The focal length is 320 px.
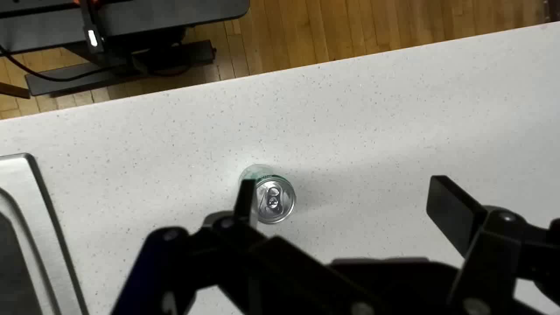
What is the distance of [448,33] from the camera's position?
1.439m

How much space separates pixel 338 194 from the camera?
0.489 metres

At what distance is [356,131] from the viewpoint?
1.586 feet

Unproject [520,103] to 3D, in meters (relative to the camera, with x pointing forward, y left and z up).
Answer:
(0.555, -0.413, 0.094)

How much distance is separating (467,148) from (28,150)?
63.0 centimetres

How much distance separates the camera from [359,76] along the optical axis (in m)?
0.474

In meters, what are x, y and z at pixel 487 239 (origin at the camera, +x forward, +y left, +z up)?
(0.098, -0.062, -0.025)

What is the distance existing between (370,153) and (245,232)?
41.3 cm

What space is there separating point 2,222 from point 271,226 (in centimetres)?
32.7

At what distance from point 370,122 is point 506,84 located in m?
0.261

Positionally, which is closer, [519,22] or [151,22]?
[151,22]

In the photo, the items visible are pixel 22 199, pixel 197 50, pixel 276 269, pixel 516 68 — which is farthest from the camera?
pixel 197 50

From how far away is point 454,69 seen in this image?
51.3 cm

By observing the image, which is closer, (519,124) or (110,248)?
(110,248)

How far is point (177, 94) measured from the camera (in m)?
0.411

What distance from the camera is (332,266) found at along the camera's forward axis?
0.097 m

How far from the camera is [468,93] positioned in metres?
0.525
